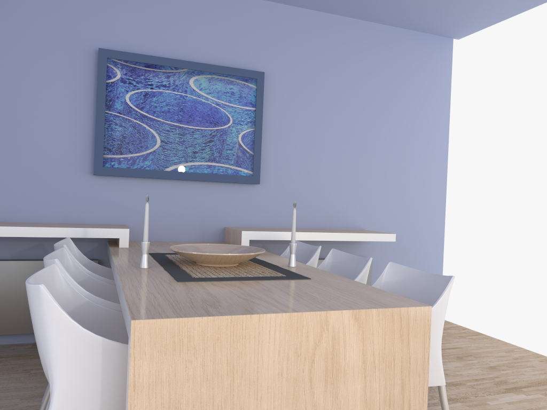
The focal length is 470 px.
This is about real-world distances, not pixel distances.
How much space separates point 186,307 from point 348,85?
10.3ft

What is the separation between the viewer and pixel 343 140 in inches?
163

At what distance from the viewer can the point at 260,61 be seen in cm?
386

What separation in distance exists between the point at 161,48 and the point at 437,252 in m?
3.08

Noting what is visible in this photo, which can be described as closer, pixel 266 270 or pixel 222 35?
pixel 266 270

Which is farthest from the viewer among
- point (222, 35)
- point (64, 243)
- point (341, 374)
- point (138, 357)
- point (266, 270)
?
point (222, 35)

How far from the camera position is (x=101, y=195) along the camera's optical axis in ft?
11.3

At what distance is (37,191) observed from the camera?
130 inches

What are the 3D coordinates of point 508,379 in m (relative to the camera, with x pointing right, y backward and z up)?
(1.49, -2.99, -1.10)

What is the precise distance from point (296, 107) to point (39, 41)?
197 centimetres

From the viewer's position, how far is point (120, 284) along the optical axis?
1804 millimetres

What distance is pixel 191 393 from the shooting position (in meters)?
1.35

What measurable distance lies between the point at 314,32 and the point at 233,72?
0.86 m

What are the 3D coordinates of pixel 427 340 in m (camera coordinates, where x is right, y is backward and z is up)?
(0.53, -1.64, -0.47)

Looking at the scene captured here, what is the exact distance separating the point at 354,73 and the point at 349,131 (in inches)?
20.3

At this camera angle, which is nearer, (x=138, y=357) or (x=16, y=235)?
(x=138, y=357)

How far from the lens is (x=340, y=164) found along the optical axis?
4.14 m

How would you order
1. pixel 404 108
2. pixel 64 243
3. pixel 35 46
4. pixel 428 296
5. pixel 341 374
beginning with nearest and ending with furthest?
pixel 341 374 → pixel 428 296 → pixel 64 243 → pixel 35 46 → pixel 404 108

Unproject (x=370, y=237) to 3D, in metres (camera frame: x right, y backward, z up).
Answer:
(0.76, -3.73, -0.26)

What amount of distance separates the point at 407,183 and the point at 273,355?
10.8ft

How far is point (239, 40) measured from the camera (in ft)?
12.5

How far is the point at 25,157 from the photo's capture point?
3.27 meters

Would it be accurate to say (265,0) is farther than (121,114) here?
Yes
